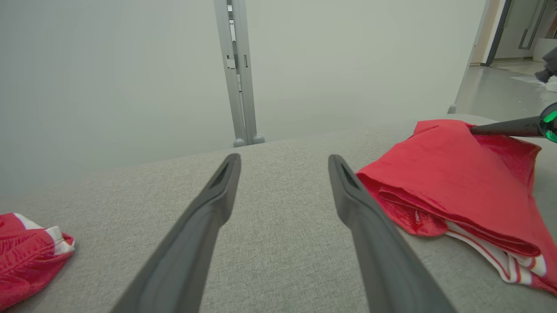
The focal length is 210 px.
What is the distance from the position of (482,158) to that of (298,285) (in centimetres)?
25.9

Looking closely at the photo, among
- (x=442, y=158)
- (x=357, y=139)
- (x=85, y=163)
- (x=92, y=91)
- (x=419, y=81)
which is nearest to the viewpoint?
(x=442, y=158)

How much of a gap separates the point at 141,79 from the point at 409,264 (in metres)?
0.681

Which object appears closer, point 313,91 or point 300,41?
point 300,41

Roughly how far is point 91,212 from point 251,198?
20.3 cm

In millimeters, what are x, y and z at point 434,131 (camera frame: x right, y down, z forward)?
(226, -27, 303)

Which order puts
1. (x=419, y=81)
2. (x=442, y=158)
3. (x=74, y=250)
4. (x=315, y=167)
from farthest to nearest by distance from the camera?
(x=419, y=81) > (x=315, y=167) > (x=442, y=158) > (x=74, y=250)

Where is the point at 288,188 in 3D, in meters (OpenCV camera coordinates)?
(0.013, 0.050, 0.277)

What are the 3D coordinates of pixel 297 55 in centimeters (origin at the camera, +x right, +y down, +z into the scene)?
(6.1, -29.2, 65.8)

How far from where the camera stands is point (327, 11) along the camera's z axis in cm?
62.5

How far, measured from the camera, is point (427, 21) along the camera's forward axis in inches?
29.02

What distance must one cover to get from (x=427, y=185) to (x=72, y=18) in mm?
757

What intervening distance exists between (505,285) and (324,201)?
169 millimetres

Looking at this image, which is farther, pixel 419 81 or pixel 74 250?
pixel 419 81

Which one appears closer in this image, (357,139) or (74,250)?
(74,250)

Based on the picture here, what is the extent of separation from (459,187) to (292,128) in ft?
1.922

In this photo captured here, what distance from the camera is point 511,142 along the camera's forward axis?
11.13 inches

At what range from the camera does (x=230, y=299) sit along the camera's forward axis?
165 mm

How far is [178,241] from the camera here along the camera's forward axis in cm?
6.0

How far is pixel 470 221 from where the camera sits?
183 mm

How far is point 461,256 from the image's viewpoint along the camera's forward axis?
18.6 cm

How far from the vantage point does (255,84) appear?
66.1 cm

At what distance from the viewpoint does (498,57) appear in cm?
325.5
